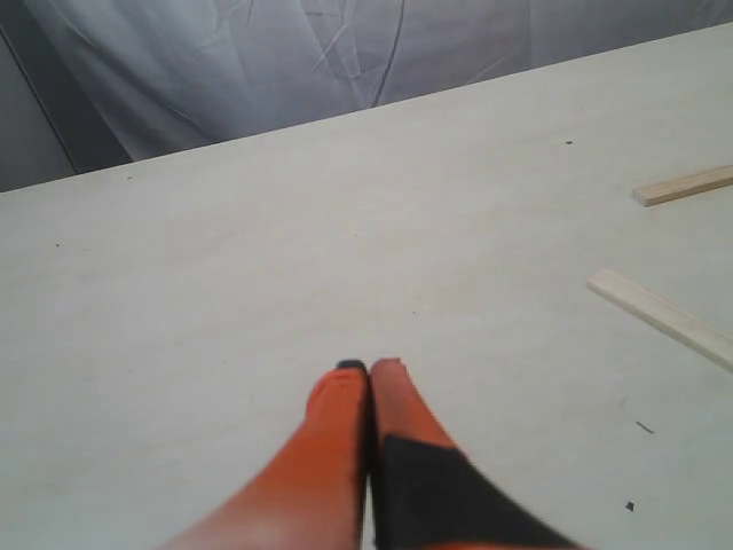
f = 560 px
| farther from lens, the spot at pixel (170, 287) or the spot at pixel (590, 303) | the spot at pixel (170, 287) |
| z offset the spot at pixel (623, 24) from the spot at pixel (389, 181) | 10.4 inches |
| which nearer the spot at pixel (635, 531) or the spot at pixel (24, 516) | the spot at pixel (635, 531) |
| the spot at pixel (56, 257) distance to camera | 20.4 inches |
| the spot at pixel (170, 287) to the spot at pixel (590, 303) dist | 12.2 inches |
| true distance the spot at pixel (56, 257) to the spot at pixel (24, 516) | 10.7 inches |
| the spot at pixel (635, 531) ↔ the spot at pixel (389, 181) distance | 13.7 inches |
